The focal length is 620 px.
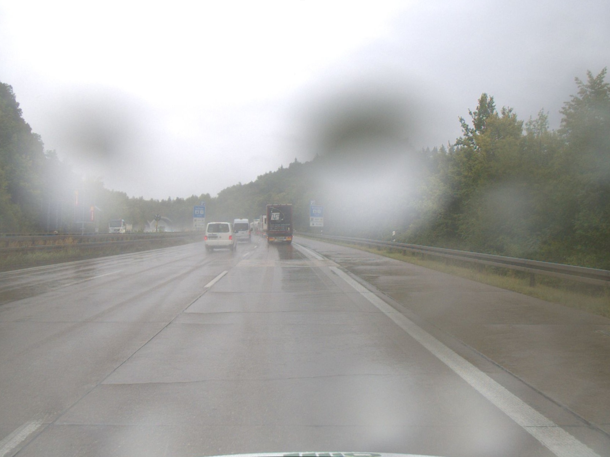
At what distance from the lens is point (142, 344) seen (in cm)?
808

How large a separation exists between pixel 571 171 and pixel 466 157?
634 inches

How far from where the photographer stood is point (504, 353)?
25.0ft

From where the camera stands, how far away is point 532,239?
2526 cm

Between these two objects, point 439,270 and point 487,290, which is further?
point 439,270

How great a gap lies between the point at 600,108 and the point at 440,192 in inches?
608

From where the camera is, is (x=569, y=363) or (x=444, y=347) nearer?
(x=569, y=363)

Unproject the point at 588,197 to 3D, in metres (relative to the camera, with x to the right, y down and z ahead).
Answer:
(9.51, -0.98, 20.74)

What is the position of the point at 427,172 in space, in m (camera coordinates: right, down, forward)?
(10.23, -4.44, 51.50)

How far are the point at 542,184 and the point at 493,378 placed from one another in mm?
19794

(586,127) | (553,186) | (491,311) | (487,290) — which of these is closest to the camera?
(491,311)

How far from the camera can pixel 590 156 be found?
1993cm

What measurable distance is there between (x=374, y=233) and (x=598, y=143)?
4175cm

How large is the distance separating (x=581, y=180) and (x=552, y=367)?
16621mm

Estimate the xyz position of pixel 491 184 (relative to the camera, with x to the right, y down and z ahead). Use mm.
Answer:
(9183, -2093, 30369)

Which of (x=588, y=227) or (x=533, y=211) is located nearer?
(x=588, y=227)

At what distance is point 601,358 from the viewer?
741 centimetres

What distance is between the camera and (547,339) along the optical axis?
340 inches

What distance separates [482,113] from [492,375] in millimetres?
36271

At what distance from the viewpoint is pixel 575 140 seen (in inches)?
900

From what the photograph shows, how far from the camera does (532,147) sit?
3450cm

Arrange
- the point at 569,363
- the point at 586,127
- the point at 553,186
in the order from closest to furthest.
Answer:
the point at 569,363 → the point at 586,127 → the point at 553,186

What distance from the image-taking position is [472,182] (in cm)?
3412
